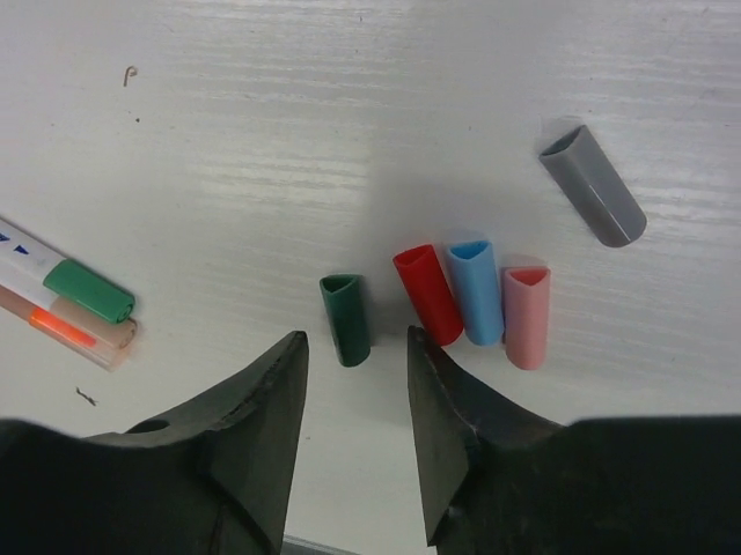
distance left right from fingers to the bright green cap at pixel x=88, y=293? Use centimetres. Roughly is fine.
Maybe 10 cm left.
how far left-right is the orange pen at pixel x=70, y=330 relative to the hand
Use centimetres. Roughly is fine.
12 cm left or so.
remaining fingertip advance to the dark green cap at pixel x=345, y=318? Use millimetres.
Around 5 mm forward.
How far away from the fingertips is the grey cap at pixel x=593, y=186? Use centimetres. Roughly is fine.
approx 8 cm
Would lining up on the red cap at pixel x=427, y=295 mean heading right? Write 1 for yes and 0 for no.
1
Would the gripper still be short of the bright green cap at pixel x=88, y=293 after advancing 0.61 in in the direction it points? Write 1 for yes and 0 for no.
1
